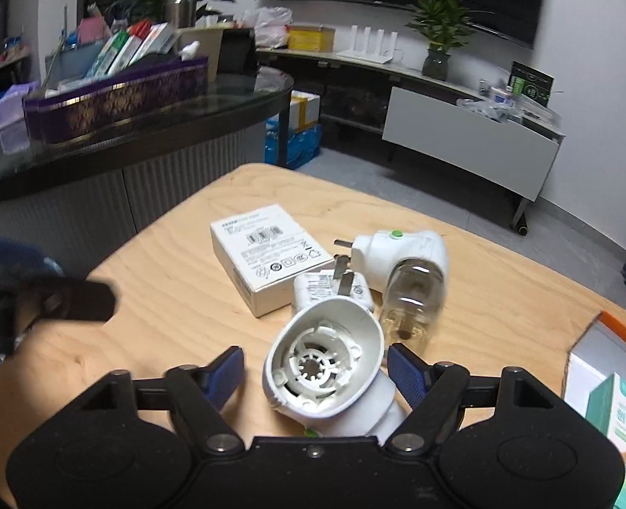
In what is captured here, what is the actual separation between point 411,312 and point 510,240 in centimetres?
109.1

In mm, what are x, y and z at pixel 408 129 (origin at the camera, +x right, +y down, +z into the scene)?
(325, -433, 1002)

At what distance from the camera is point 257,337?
0.179 metres

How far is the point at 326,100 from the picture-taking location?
122.9 centimetres

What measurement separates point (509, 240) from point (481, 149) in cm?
35.4

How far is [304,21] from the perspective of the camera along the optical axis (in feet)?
4.281

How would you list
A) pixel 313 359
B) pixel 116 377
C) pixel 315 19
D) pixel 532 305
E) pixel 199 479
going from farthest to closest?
pixel 315 19 > pixel 532 305 > pixel 313 359 > pixel 116 377 > pixel 199 479

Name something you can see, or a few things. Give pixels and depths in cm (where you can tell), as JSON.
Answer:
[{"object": "white charger", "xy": [330, 291]}, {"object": "empty white vaporizer shell", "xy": [325, 367], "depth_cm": 12.1}, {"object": "teal box", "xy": [623, 419]}, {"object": "clear bottle", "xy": [411, 274]}, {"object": "white box", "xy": [267, 256], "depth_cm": 19.5}]

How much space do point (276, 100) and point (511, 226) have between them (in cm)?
105.0

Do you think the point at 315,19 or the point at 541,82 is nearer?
the point at 541,82

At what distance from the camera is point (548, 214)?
1.236 m

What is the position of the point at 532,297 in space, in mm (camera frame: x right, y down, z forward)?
(191, 34, 228)

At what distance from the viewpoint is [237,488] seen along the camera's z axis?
42 mm

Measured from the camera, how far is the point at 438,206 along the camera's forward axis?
3.623ft

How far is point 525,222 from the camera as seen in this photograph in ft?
3.482

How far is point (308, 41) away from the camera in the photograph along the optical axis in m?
1.206

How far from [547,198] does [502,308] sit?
1443 millimetres

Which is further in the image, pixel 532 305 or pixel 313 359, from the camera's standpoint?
pixel 532 305
